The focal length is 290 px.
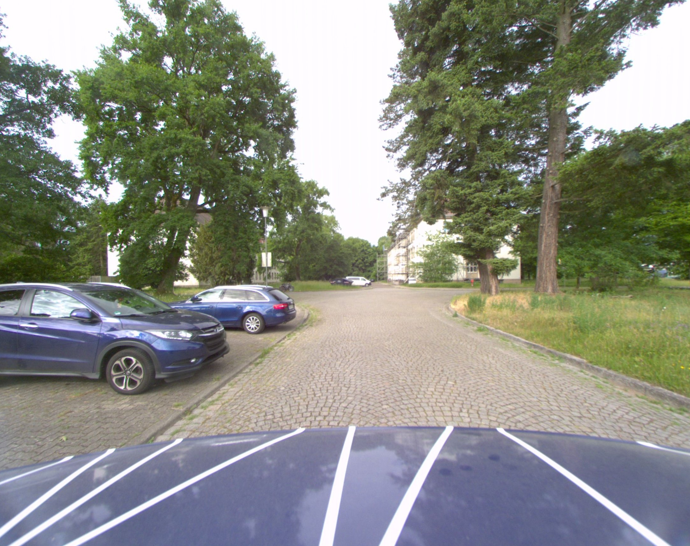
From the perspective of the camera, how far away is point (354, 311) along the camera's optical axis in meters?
14.8

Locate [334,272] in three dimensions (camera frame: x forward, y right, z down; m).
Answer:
(74.09, -2.41, -0.14)

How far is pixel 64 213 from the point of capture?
1809 centimetres

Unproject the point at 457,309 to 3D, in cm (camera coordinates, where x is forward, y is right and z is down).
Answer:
(1376, 549, 176)

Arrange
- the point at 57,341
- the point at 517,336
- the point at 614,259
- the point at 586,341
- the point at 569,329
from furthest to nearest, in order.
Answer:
the point at 614,259
the point at 517,336
the point at 569,329
the point at 586,341
the point at 57,341

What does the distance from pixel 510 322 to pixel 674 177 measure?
8973 mm

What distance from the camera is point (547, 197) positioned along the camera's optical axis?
48.3ft

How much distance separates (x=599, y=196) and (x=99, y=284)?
187 feet

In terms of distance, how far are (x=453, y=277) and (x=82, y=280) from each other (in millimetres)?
47760

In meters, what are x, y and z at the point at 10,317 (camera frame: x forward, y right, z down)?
(4.74, -5.31, 0.72)

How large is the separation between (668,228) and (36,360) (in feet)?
102

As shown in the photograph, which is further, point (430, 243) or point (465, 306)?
point (430, 243)

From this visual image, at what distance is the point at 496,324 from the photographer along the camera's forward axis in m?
9.19

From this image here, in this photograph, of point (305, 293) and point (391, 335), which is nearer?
point (391, 335)

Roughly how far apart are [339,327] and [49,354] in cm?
742

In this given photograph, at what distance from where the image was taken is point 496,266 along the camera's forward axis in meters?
14.7

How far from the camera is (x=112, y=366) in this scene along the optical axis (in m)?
4.26

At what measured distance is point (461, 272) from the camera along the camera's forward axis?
49666mm

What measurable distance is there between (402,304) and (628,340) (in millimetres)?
12114

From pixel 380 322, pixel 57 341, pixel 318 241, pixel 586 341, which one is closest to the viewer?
pixel 57 341

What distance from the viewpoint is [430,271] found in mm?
43956

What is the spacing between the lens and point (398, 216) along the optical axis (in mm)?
20247

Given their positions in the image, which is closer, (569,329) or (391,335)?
(569,329)
